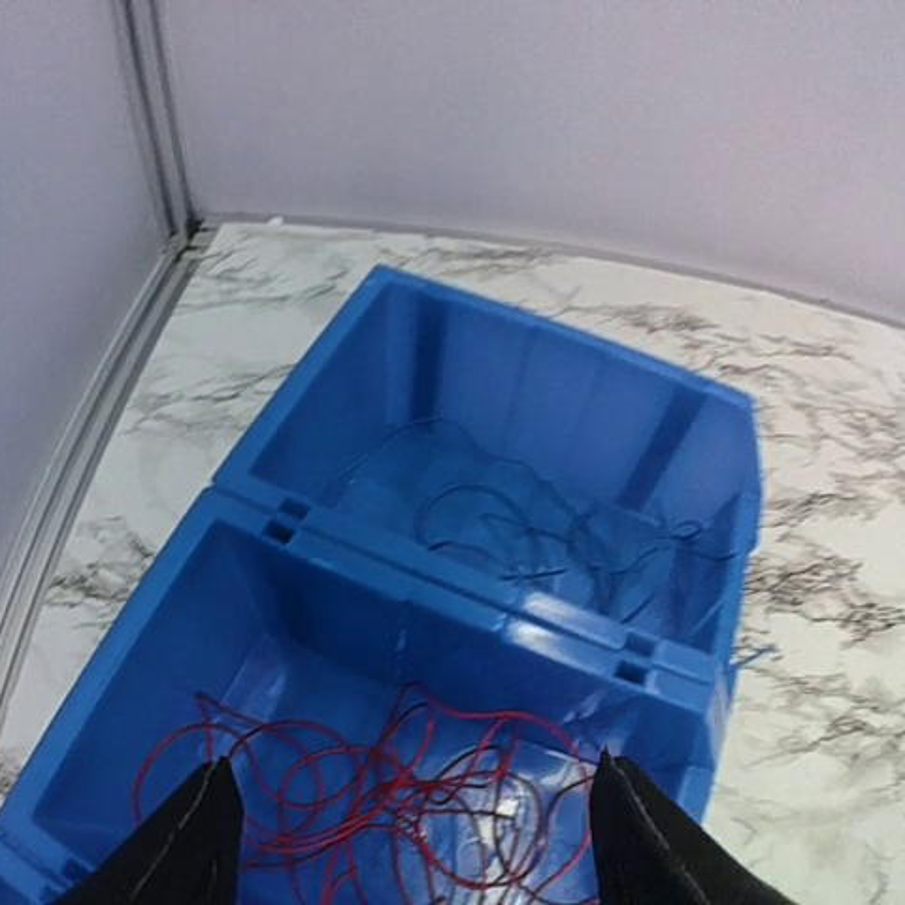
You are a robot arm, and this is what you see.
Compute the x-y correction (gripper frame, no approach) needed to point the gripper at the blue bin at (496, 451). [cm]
5.0 to the right and 6.2 down
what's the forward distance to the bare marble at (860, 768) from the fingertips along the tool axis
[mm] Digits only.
115
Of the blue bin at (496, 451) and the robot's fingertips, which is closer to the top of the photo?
the blue bin at (496, 451)
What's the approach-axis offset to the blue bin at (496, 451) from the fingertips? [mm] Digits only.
283
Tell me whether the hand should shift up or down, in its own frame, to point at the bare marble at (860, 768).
down
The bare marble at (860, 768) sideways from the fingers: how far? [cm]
25.8 to the right
